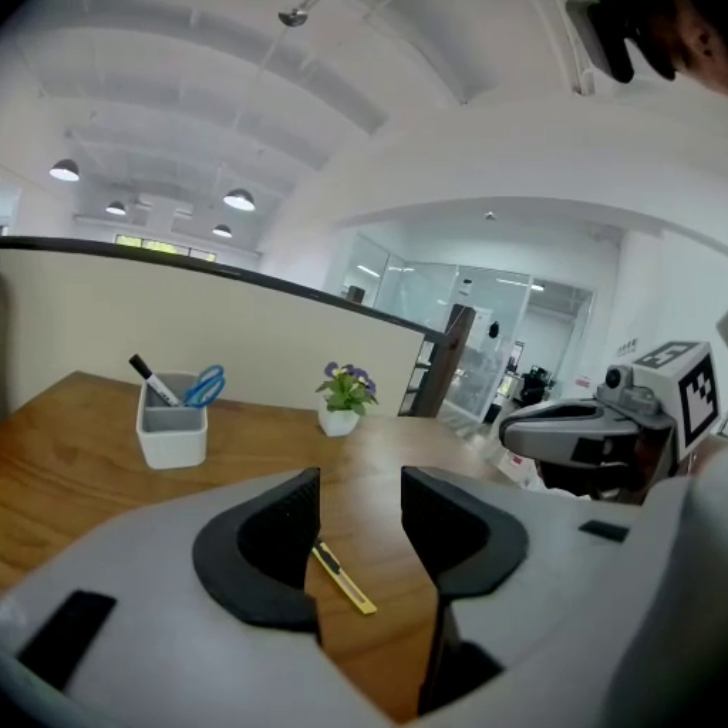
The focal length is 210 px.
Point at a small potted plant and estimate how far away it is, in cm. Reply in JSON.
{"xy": [350, 387], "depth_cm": 38.2}
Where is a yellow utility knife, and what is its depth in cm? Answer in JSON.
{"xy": [322, 549], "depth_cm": 19.1}
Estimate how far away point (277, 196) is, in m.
4.272
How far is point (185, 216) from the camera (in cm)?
384.1
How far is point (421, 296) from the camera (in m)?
3.943
